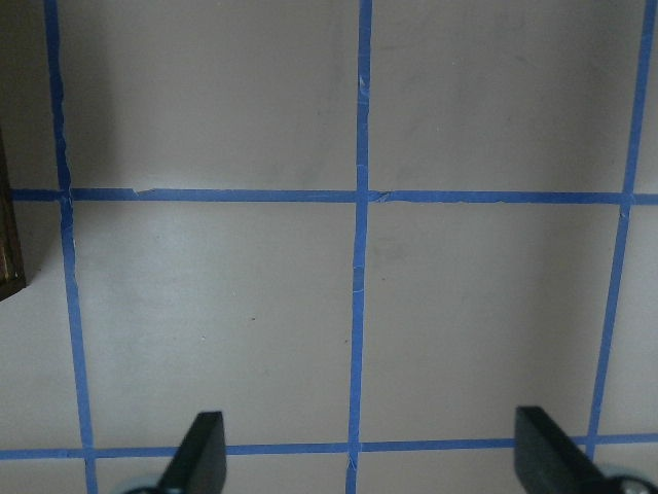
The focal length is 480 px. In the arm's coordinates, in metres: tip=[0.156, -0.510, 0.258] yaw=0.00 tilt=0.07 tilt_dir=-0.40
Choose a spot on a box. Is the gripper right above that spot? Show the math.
Box: at (8, 257)
Spot straight below the gripper: (325, 270)
Offset right in the image ≈ -0.262 m
Offset up in the image ≈ 0.023 m
Image right, in the arm's axes = (cos(yaw), sin(yaw)) = (cos(0.00), sin(0.00)) = (1.000, 0.000)
Image up, in the arm's axes = (-sin(yaw), cos(yaw)) = (0.000, 1.000)
Move = offset right × image right + offset up × image up = -0.262 × (1.000, 0.000) + 0.023 × (0.000, 1.000) = (-0.262, 0.023) m
New position = tip + move = (0.156, -0.510) + (-0.262, 0.023) = (-0.106, -0.487) m
Length of the move = √((-0.262)² + 0.023²) = 0.263 m
Lined up (within 0.02 m)? 0.263 ≥ 0.02, so no
